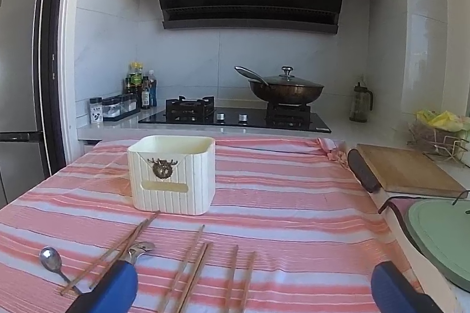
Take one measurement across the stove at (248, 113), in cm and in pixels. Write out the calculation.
Real span: about 69.8 cm
Edges: (165, 109), (319, 117)
Span in pixels = sqrt((319 - 165)^2 + (117 - 109)^2) = 154 px
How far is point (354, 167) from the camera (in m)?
0.74
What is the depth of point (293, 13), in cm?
117.9
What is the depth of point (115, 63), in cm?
119.7
